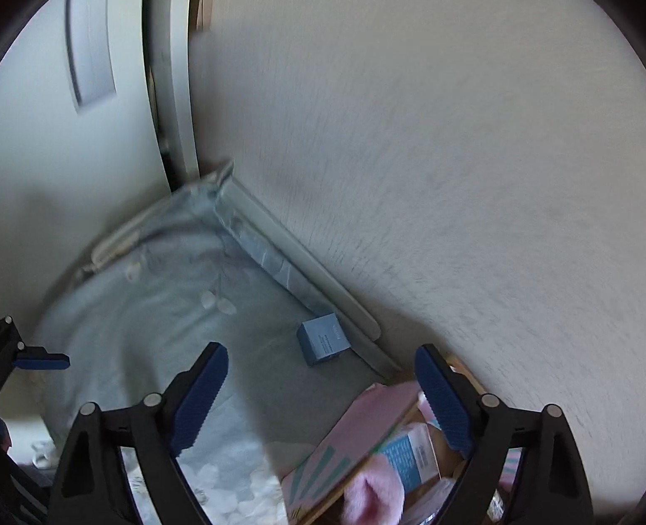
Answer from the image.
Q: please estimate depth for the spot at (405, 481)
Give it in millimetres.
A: 158
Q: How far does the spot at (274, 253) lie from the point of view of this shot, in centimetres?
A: 26
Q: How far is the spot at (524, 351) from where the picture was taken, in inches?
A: 5
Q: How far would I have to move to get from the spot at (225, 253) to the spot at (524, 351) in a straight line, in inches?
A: 11
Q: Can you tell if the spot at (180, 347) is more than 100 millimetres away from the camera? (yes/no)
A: yes
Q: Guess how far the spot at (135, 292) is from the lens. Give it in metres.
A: 0.22
